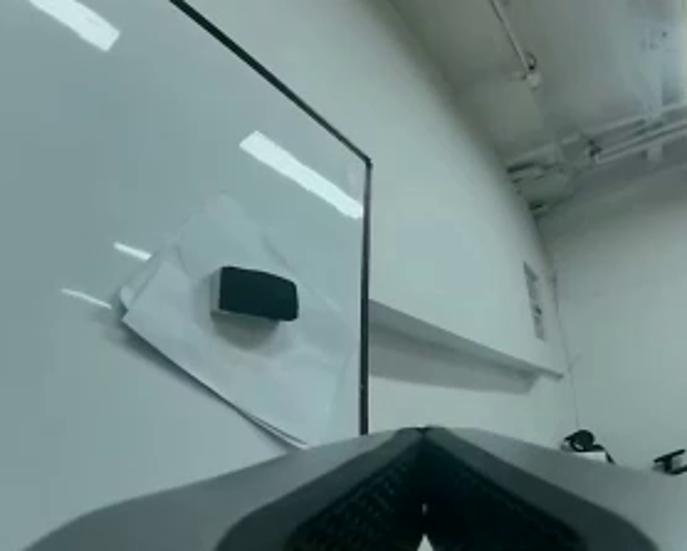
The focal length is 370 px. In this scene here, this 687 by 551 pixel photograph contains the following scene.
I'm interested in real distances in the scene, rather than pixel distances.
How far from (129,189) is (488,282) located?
1646mm

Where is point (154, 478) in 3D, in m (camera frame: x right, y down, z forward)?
(-0.196, 0.200, 0.348)

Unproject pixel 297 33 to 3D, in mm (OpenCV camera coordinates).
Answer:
(-174, -757, 1071)

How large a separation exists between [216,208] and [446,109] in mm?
1998

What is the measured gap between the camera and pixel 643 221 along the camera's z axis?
2.756 metres

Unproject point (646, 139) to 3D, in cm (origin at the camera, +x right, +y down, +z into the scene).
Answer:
(280.1, -131.0, 263.4)

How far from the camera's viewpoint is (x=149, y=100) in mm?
447

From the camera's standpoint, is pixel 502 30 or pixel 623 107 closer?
pixel 502 30

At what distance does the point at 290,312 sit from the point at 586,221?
142.31 inches

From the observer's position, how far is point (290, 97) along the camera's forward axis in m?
0.667

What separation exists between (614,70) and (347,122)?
2.561 meters

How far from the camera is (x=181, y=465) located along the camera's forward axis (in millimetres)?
373

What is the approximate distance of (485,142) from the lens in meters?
2.667

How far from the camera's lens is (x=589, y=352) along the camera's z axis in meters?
2.665

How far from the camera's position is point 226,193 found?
1.676 feet

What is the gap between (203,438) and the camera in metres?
0.400

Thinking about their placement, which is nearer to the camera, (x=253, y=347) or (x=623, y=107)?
(x=253, y=347)

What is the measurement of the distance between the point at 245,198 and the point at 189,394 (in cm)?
27.2

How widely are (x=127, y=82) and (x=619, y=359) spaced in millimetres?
3388

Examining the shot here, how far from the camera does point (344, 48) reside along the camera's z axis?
4.255ft

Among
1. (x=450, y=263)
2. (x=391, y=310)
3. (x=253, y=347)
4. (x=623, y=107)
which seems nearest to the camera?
(x=253, y=347)

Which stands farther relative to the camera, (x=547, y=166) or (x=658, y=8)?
(x=547, y=166)

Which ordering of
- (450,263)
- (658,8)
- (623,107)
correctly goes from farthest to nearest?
(623,107), (658,8), (450,263)
